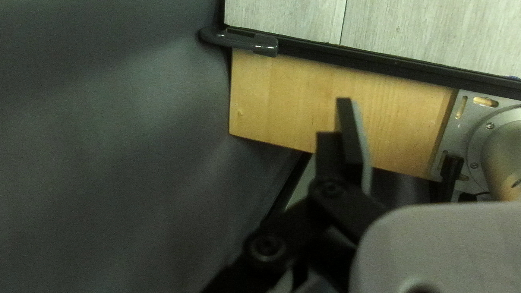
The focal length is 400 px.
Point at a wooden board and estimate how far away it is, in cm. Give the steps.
Pixel: (286, 88)
Endpoints: (231, 89), (441, 134)
Size in the image = √((441 − 231)² + (134 − 89)²) = 215 px
Actual size ≈ 28.9 cm
Distance from the camera = focal length × actual size / size in the image = 400 × 28.9 / 215 = 53.8 cm
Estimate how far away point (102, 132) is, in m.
0.377
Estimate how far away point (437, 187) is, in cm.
53.8
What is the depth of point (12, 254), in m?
0.313
